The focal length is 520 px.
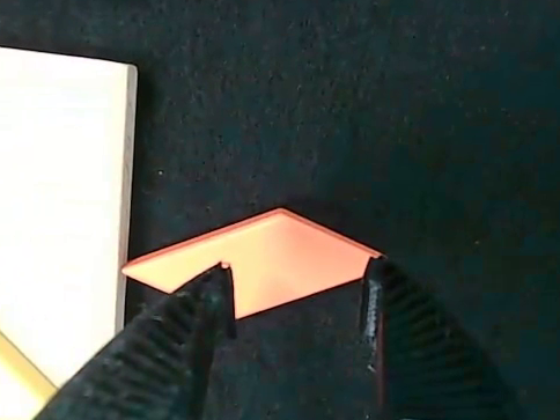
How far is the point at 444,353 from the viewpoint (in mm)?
98

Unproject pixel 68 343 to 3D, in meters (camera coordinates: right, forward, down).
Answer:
(-0.064, 0.158, 0.040)

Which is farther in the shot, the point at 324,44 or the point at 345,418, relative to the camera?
the point at 345,418

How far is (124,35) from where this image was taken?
138 mm

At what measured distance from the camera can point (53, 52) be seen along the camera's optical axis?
5.49 inches

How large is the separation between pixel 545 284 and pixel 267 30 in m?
0.108

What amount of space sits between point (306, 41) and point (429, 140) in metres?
0.043

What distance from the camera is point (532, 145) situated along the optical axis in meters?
0.146

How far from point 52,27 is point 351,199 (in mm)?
93

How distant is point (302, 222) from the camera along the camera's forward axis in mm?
143

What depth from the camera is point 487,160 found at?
14.7 centimetres

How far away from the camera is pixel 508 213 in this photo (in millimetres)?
151

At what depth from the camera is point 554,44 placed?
0.459 ft

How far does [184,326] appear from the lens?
0.105m

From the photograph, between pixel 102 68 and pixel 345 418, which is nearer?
pixel 102 68

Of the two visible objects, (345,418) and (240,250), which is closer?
(240,250)

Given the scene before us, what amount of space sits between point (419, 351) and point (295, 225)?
0.177ft

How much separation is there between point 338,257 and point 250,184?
32 millimetres

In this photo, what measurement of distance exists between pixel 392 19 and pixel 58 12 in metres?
0.087

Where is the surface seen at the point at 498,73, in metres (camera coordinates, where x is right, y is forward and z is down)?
(0.058, 0.142, -0.036)

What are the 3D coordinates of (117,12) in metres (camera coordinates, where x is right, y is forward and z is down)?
(-0.042, 0.137, -0.052)
